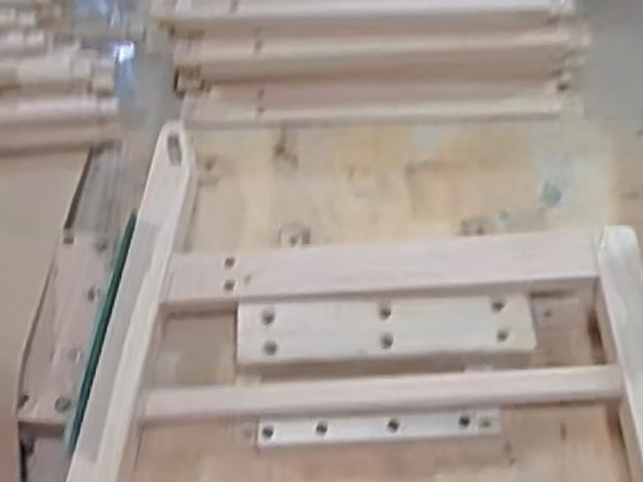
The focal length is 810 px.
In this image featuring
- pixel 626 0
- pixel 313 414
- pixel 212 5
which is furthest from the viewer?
pixel 626 0

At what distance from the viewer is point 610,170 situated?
823mm

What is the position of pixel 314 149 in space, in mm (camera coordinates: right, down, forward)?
(-7, -95, 842)

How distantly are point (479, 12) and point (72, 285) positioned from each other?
0.481m

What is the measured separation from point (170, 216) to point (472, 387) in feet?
1.019

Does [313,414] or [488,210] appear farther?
[488,210]

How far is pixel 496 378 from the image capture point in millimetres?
683

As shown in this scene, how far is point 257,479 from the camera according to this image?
2.215ft

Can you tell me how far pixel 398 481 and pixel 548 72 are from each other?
463mm

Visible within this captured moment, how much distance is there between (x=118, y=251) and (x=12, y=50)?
0.767ft

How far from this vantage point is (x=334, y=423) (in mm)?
668

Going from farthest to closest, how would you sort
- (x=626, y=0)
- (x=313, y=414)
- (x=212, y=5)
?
(x=626, y=0)
(x=212, y=5)
(x=313, y=414)

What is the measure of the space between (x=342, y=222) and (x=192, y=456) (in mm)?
260

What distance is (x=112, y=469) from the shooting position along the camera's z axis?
0.640 metres

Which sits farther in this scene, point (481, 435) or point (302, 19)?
point (302, 19)

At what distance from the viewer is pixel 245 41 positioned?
0.834 m

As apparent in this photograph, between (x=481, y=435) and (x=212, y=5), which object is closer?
(x=481, y=435)

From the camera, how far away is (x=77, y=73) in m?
0.807

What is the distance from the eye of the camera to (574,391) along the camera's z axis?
675 millimetres

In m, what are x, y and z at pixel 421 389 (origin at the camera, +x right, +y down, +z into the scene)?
(0.084, 0.124, 0.678)

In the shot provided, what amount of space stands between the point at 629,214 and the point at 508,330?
0.673 ft

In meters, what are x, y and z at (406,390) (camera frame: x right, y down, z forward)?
(0.071, 0.125, 0.677)

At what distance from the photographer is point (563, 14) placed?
84.3 centimetres
